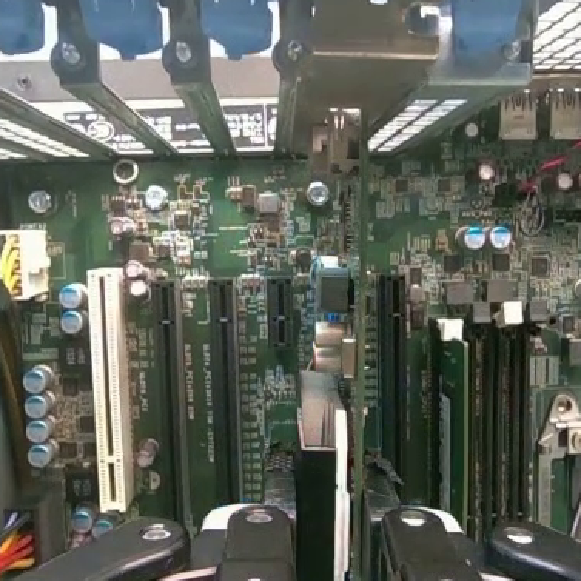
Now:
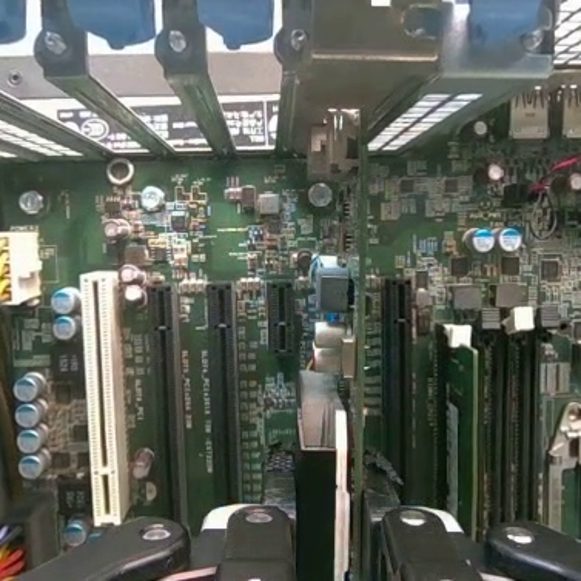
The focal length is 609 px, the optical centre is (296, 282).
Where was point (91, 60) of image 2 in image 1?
[102, 68]
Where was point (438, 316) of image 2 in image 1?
[432, 311]
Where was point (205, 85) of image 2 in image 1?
[208, 91]
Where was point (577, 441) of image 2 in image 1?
[565, 432]
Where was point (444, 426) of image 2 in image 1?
[437, 417]
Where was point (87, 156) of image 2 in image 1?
[93, 157]
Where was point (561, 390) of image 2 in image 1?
[550, 383]
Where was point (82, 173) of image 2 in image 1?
[88, 173]
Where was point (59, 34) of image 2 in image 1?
[74, 45]
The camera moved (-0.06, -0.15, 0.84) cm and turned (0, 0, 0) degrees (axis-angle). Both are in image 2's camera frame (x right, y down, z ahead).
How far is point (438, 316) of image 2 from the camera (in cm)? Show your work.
In image 1: (432, 311)
Lens distortion: small
Corrected for the turn = (432, 311) rotated by (0, 0, 0) degrees = (432, 311)
Parallax in x = 432 - 438 = -6 px, too small to triangulate
Depth: about 22.0 cm
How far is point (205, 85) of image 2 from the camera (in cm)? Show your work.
In image 1: (208, 91)
Lens distortion: small
Corrected for the turn = (208, 91) rotated by (0, 0, 0) degrees = (208, 91)
Parallax in y = 91 - 85 = 6 px, too small to triangulate
Depth: about 11.5 cm
